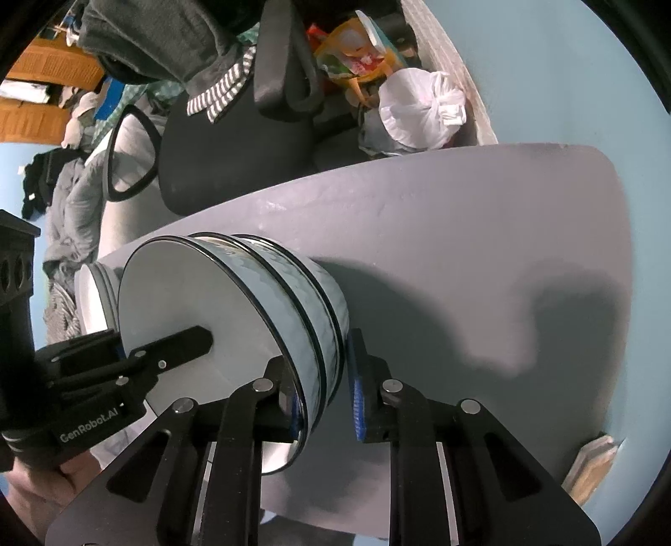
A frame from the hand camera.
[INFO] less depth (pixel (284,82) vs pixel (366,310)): pixel (366,310)
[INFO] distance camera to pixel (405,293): 15.4cm
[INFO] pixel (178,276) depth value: 12.5cm
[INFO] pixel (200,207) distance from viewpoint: 54.7cm
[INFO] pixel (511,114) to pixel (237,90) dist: 53.1cm
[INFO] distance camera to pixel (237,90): 44.3cm
